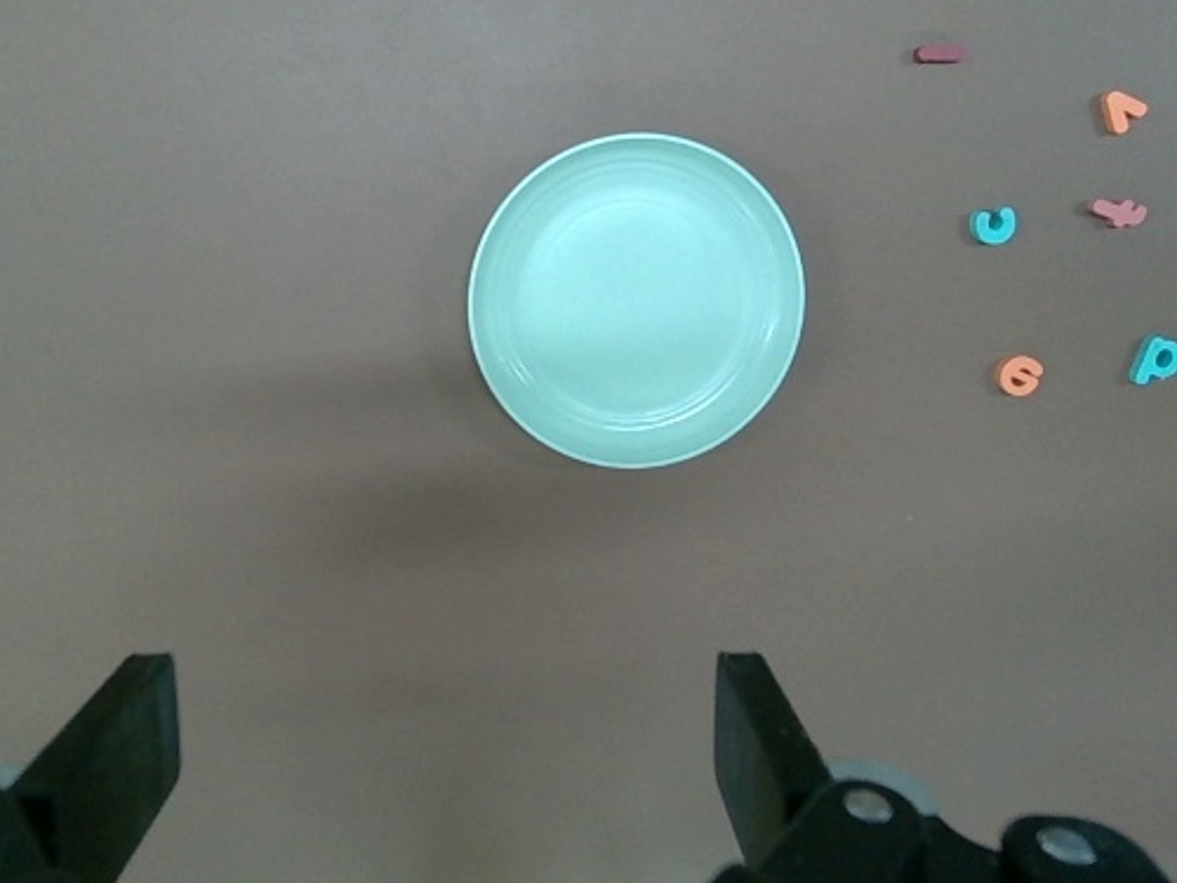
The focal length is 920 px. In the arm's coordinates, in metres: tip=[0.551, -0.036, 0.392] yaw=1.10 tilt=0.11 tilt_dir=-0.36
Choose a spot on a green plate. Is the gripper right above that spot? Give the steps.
Green plate: pixel (636, 295)
Spot straight below the gripper: (480, 311)
Error right in the picture ≈ 0.094 m
Error up in the picture ≈ 0.004 m
Picture right, in the arm's axes = (cos(yaw), sin(yaw)) = (cos(1.10), sin(1.10)) = (0.454, 0.891)
Picture up, in the arm's axes = (-sin(yaw), cos(yaw)) = (-0.891, 0.454)
Move = error right × picture right + error up × picture up = 0.094 × (0.454, 0.891) + 0.004 × (-0.891, 0.454) = (0.039, 0.086) m
New position = tip + move = (0.551, -0.036) + (0.039, 0.086) = (0.590, 0.050) m
Distance to move = √(0.039² + 0.086²) = 0.094 m
Lined up (within 0.02 m)? 0.094 ≥ 0.02, so no
